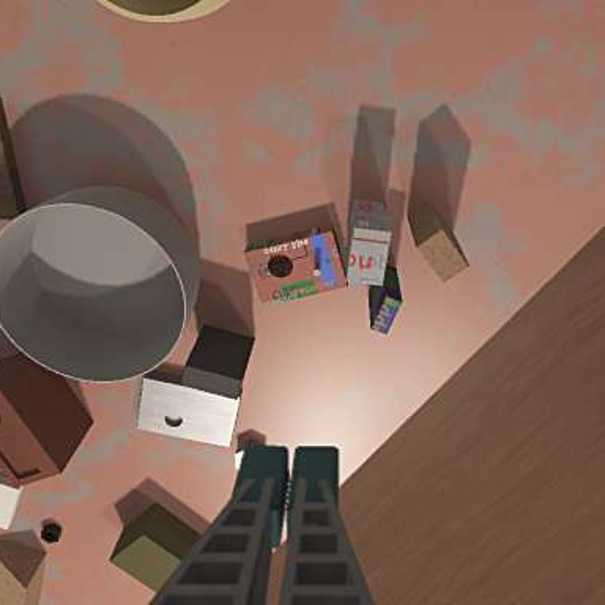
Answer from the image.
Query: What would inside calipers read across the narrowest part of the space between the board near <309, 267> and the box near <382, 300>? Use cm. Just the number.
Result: 1.9
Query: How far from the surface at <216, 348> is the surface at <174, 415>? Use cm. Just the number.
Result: 9.5
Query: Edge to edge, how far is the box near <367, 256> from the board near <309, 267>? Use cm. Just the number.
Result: 0.5
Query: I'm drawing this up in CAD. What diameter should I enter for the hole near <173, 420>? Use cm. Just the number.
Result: 1.5
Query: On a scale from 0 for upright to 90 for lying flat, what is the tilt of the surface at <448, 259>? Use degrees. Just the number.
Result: 90
